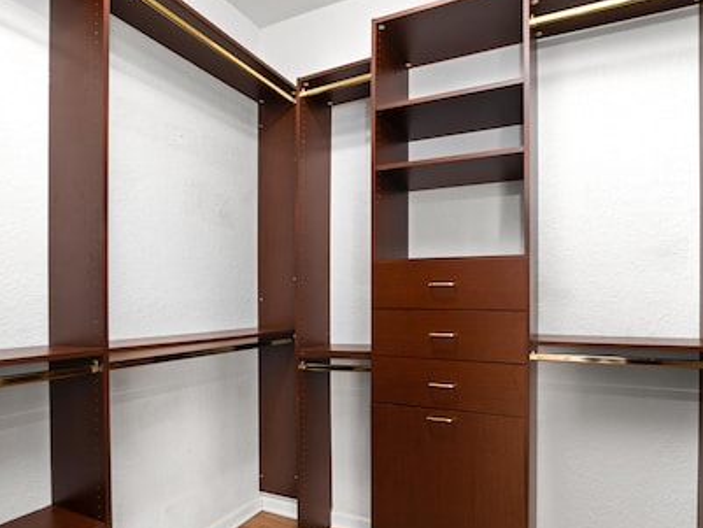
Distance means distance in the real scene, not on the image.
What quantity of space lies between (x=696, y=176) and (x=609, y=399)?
2.96 ft

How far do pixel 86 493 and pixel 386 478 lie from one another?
1.01 metres

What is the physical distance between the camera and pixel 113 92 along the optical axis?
6.08ft

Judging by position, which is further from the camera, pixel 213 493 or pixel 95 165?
pixel 213 493

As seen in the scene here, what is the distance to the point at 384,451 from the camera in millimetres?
1729

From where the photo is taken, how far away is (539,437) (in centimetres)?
184

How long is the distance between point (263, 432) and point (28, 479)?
114cm

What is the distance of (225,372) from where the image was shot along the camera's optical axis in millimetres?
2289

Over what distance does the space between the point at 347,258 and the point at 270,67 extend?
1.02m

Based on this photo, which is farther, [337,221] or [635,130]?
[337,221]

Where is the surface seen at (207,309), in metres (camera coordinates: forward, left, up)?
(2.19, 0.66, -0.22)

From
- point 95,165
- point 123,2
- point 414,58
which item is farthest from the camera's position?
point 414,58

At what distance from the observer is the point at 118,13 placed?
6.01ft

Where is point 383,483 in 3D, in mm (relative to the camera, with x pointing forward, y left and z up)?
(1725, -127, -855)

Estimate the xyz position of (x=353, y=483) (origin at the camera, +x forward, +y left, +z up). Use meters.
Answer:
(2.25, -0.02, -1.11)

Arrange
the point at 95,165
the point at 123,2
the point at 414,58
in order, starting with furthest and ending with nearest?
the point at 414,58
the point at 123,2
the point at 95,165

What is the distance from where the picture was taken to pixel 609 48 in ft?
6.01

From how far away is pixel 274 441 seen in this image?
2.42 m

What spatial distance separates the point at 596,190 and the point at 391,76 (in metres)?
0.97

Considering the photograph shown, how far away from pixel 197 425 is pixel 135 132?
4.21ft

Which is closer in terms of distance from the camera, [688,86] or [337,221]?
[688,86]

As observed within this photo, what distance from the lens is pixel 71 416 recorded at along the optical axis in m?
1.49

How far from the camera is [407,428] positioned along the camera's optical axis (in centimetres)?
169
